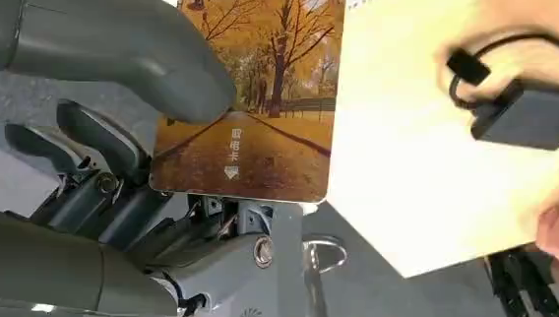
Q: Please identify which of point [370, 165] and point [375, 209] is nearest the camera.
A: It's point [370, 165].
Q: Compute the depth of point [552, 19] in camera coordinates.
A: Looks like 0.259 m.
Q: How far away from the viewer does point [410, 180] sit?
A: Around 0.368 m.
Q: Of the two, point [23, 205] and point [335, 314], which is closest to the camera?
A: Point [23, 205], by the look of it.
